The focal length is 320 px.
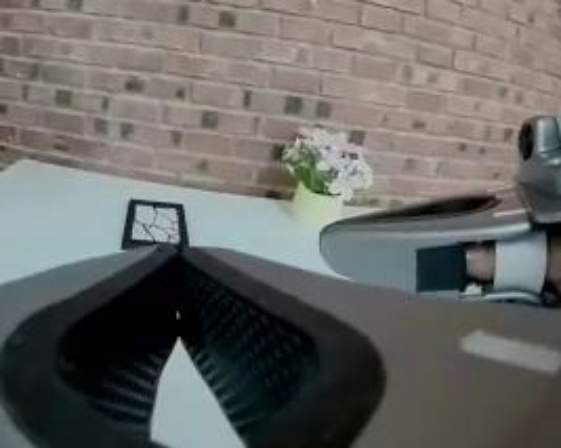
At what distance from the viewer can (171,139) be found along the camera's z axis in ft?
2.228

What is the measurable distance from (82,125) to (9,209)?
27.3 centimetres

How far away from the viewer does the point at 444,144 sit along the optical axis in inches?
34.50

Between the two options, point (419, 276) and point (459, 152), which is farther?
point (459, 152)

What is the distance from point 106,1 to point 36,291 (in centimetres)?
69.5

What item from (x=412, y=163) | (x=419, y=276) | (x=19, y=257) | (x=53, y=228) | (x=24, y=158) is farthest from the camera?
(x=412, y=163)

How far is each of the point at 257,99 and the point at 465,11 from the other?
613mm

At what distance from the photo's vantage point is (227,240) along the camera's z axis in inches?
23.41

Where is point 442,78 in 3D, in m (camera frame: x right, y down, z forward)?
(0.442, -0.336, 0.780)

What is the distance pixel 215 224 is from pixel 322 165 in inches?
9.41

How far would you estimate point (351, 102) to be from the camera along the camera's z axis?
743 millimetres

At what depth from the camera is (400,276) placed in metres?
0.165

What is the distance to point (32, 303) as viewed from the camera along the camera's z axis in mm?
62

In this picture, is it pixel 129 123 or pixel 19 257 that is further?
pixel 129 123

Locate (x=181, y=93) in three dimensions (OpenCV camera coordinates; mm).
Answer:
(-208, -278, 630)

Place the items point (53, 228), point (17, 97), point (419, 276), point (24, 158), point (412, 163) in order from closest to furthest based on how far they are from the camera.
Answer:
point (419, 276), point (53, 228), point (17, 97), point (24, 158), point (412, 163)

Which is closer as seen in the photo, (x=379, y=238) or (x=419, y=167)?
(x=379, y=238)

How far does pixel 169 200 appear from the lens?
2.148ft

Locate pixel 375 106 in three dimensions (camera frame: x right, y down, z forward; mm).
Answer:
(241, -269, 764)

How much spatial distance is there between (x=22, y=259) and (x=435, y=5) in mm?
1018

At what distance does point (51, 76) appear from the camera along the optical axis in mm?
530

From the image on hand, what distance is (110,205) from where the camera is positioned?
0.571 m

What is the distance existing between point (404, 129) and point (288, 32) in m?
0.393
